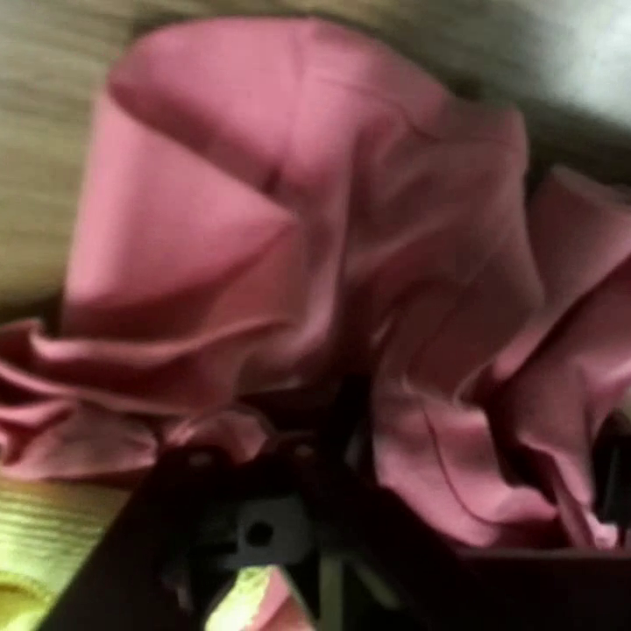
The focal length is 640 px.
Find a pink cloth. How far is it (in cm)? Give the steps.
Location: (318, 242)
Endpoints: (80, 210), (597, 429)
Span in the image = sqrt((597 - 80)^2 + (429 - 210)^2) = 561 px
Actual span ≈ 10.8 cm
Depth = focal length * actual span / span in the image = 640 * 10.8 / 561 = 12.3 cm
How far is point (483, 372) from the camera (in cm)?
13.1
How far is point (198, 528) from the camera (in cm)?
9.9
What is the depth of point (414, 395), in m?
0.129
